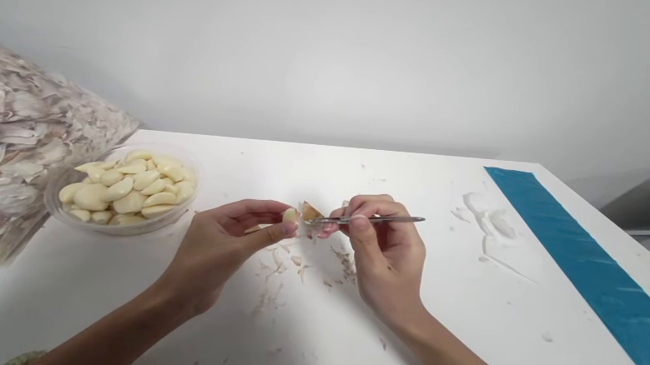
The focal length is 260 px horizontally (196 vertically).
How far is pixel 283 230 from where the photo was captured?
235 millimetres

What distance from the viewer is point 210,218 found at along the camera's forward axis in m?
0.226

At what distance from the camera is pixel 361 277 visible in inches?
8.76

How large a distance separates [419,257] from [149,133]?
41.8cm

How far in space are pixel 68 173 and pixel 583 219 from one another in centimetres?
77.4

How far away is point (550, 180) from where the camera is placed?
1.982ft

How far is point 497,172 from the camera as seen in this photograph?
1.854 feet

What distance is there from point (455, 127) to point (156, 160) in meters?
0.905

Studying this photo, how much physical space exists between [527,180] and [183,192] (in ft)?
2.062

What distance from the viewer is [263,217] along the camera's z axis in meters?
0.261

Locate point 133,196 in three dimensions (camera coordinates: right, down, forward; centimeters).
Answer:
(-18.3, 1.8, 24.4)

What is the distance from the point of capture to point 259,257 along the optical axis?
31.4 cm

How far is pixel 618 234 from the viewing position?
533mm

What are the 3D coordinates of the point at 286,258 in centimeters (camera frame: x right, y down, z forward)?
(-4.4, 10.8, 32.2)

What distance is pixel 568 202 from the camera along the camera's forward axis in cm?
56.7

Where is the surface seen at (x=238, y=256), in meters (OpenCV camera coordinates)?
(-0.065, 0.071, 0.210)
